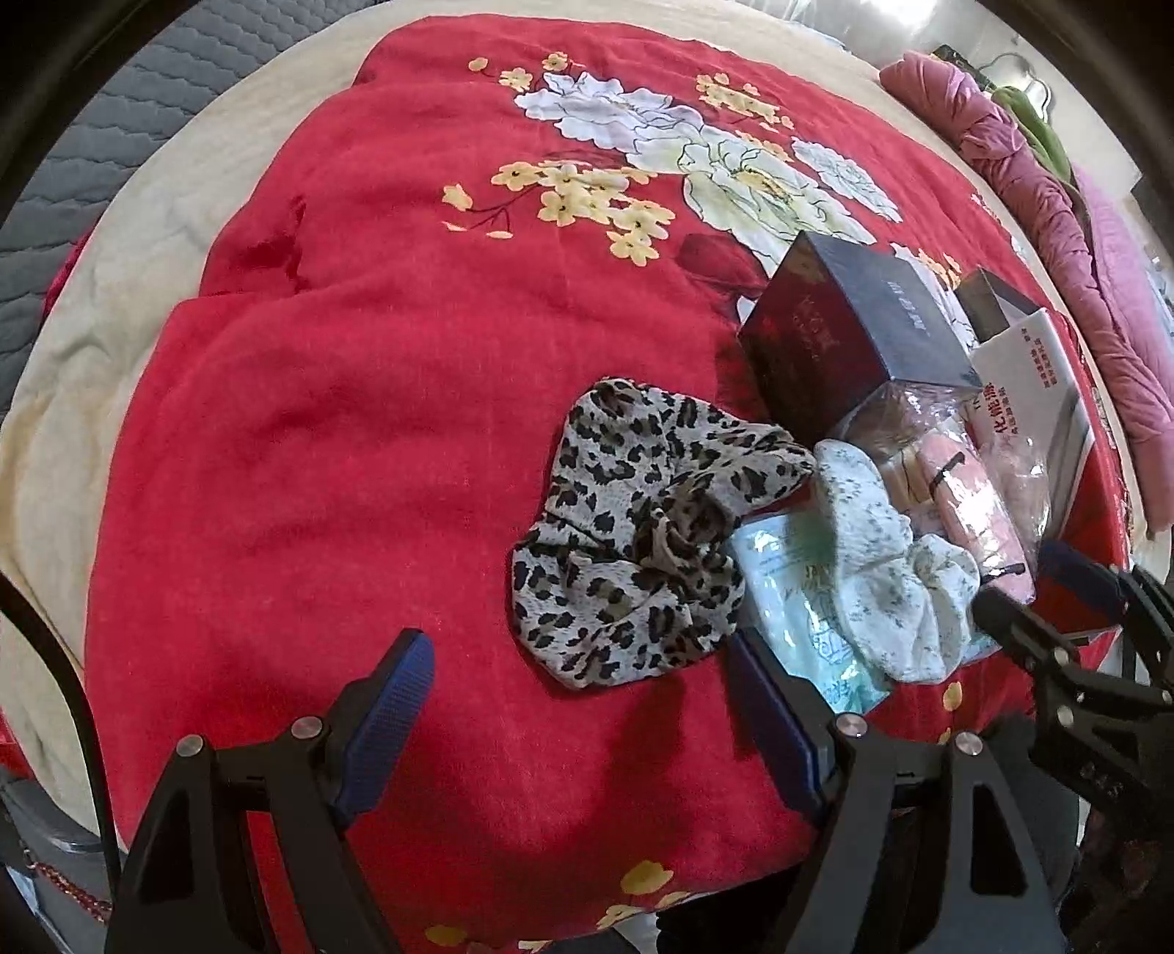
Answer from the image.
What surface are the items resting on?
They are resting on a red blanket with a floral pattern.
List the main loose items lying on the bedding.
Leopard-print cloth, white patterned cloth item, pale blue plastic pack, dark box, pink wrapped item, white box or packet with red writing
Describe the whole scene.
A red blanket with white and yellow flowers is spread over cream bedding, with a leopard-print cloth item near the middle. To the right is a cluster of things, including a dark box, a pale blue plastic pack, a white patterned cloth item and a pink wrapped item. Black gripper jaws with blue pads reach in from the bottom, and pink bedding is bunched up at the upper right.
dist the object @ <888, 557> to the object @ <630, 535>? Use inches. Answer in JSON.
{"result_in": 3.3}
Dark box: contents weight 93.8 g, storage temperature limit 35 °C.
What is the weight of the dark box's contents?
93.8 g
